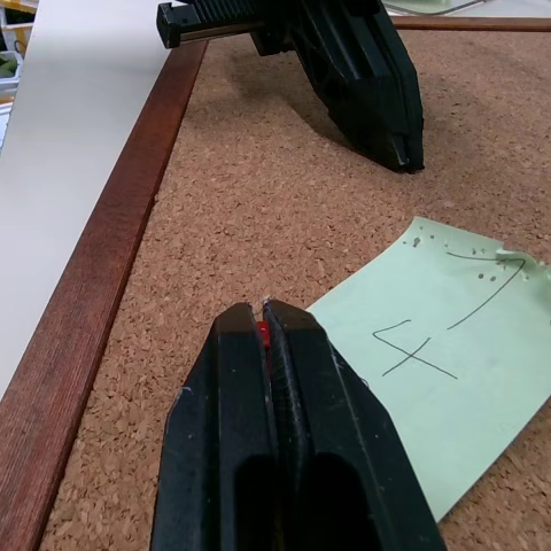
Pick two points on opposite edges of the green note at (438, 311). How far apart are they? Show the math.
Actual size ≈ 5.6 cm
Opposite edges: (386, 249), (529, 420)
Apparent size = √((529 - 386)² + (420 - 249)²) = 223 px
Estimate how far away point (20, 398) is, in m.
0.099
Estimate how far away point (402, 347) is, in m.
0.108
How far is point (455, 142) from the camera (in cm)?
17.5
